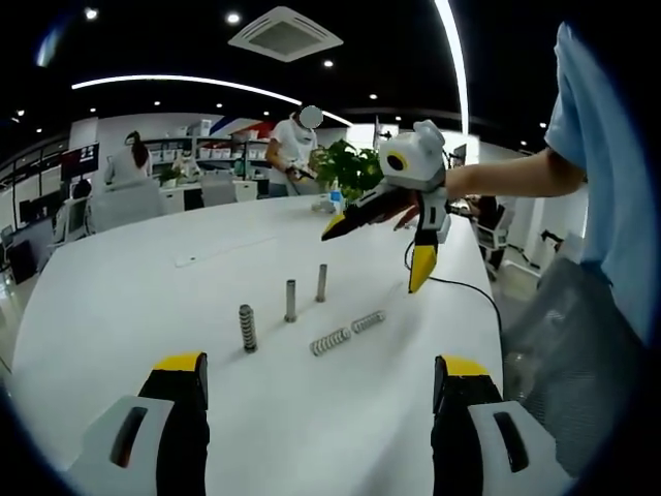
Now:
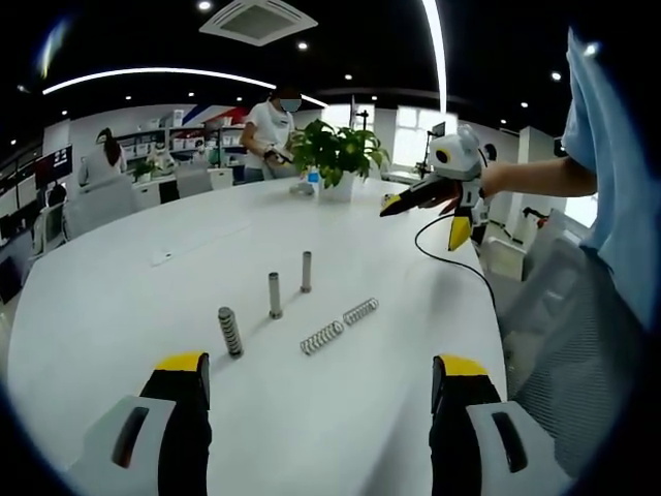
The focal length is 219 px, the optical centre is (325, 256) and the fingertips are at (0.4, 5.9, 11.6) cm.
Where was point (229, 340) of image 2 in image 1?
[246, 335]
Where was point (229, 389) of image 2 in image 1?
[241, 382]
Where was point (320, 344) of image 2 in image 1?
[328, 347]
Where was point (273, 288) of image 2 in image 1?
[289, 294]
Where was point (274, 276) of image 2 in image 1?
[291, 283]
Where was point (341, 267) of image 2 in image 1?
[354, 281]
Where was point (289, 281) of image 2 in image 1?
[305, 290]
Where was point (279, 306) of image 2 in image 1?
[294, 311]
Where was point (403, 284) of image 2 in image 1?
[410, 300]
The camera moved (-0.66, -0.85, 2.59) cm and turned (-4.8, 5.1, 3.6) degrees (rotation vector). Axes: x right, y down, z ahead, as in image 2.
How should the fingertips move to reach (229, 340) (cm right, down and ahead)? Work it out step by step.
Same point in image 1: (246, 335)
Lens distortion: too large to triangulate
Depth ≈ 17.9 cm
Right of the camera ≈ -8.9 cm
Down from the camera ≈ 7.8 cm
Offset = (right, down, depth) - fingertips = (-8.9, 7.8, 17.9) - (0.4, 5.9, 11.6) = (-9.3, 1.9, 6.3) cm
Between the fingers? no
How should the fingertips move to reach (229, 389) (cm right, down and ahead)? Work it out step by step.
Same point in image 1: (241, 382)
Lens distortion: too large to triangulate
Depth ≈ 15.7 cm
Right of the camera ≈ -8.6 cm
Down from the camera ≈ 12.0 cm
Offset = (right, down, depth) - fingertips = (-8.6, 12.0, 15.7) - (0.4, 5.9, 11.6) = (-9.0, 6.1, 4.1) cm
Between the fingers? no
